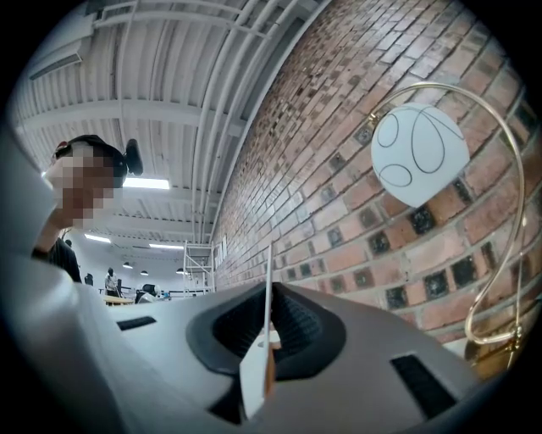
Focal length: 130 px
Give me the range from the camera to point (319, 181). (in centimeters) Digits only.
38.2
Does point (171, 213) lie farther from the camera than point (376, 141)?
yes
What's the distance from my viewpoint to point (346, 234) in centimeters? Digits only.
29.0
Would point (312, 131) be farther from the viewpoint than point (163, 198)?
no
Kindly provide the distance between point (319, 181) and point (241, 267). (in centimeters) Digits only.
84.9
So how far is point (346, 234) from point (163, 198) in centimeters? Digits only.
302.9
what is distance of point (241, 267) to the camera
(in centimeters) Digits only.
93.9
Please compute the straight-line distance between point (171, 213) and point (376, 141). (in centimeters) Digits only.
401.9
